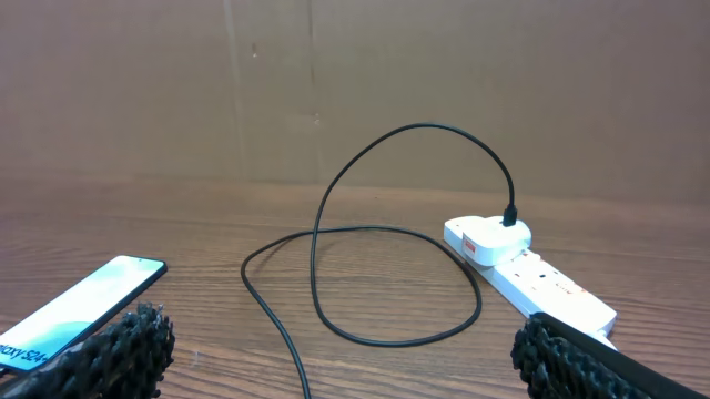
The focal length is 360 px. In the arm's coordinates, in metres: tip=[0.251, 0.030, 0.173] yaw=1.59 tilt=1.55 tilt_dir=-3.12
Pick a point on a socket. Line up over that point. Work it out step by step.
Socket: at (533, 276)
Going straight down, the gripper lands: below the picture
Gap right in the picture ≈ 0.179 m
Gap up in the picture ≈ 0.223 m
Picture right, in the arm's axes = (cos(yaw), sin(yaw)) = (cos(1.59), sin(1.59)) = (-0.019, 1.000)
Picture up, in the arm's axes = (-sin(yaw), cos(yaw)) = (-1.000, -0.019)
Move = gap right * picture right + gap up * picture up = 0.179 * (-0.019, 1.000) + 0.223 * (-1.000, -0.019) = (-0.226, 0.175) m
Goal = tip + move = (0.251, 0.030) + (-0.226, 0.175) = (0.025, 0.205) m
Length of the move = sqrt((-0.226)^2 + 0.175^2) = 0.286 m
Lined up before the move (within 0.02 m)? 0.286 >= 0.02, so no
